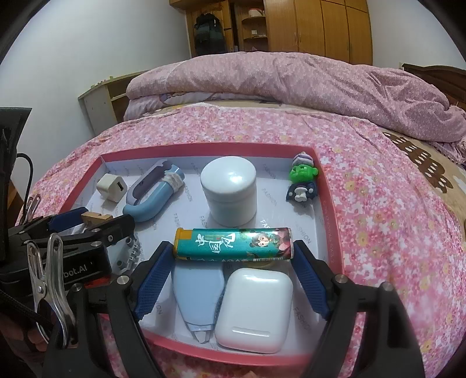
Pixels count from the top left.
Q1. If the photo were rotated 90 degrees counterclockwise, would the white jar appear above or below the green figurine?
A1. below

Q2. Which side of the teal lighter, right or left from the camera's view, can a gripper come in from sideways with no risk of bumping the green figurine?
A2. left

